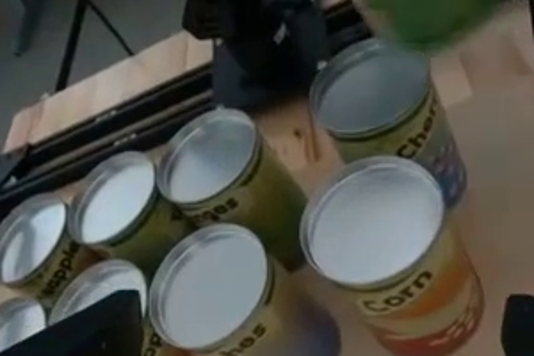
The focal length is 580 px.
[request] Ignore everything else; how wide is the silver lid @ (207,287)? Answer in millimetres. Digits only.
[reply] 68
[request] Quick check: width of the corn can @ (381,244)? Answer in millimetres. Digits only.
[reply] 56
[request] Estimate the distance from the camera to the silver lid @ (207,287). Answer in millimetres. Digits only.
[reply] 287
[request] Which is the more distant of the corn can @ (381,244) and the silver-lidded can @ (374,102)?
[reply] silver-lidded can
